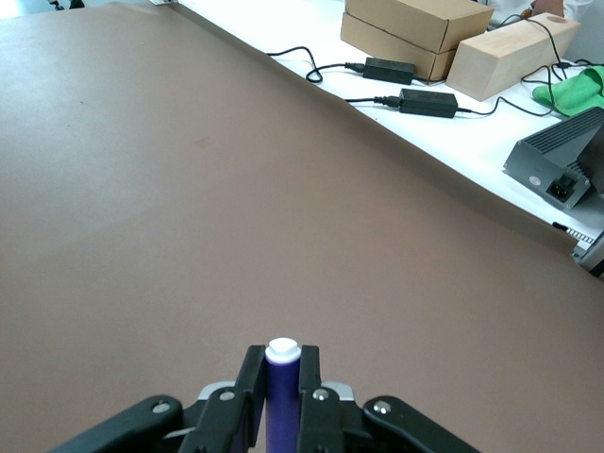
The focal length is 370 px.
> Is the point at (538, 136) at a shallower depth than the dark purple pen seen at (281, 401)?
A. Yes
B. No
B
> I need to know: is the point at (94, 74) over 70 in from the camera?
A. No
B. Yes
A
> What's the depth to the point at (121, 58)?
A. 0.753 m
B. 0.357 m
A
